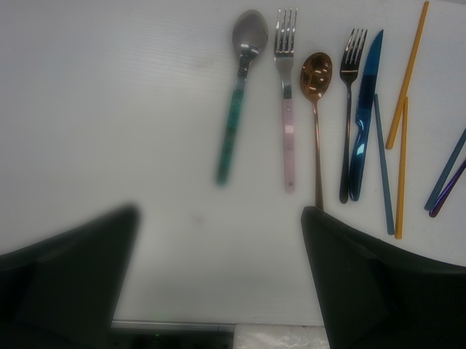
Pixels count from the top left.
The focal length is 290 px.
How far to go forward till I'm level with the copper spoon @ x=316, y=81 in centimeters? The axial distance from the jaws to the copper spoon @ x=316, y=81 is 21.5 cm.
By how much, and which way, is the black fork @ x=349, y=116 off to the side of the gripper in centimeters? With respect to the gripper tips, the lateral displacement of the black fork @ x=349, y=116 is 15.4 cm right.
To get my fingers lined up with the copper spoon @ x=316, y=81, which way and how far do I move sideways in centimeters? Compared with the fingertips, the copper spoon @ x=316, y=81 sits off to the side by 10.4 cm right.
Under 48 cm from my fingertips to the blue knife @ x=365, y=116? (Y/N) Y
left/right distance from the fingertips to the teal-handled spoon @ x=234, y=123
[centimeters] The arm's lateral step to align the jaws with the teal-handled spoon @ x=234, y=123 is 1.0 cm right.
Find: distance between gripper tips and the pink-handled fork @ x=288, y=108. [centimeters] The Euclidean distance from the gripper fingertips to the pink-handled fork @ x=288, y=108 is 23.6 cm.
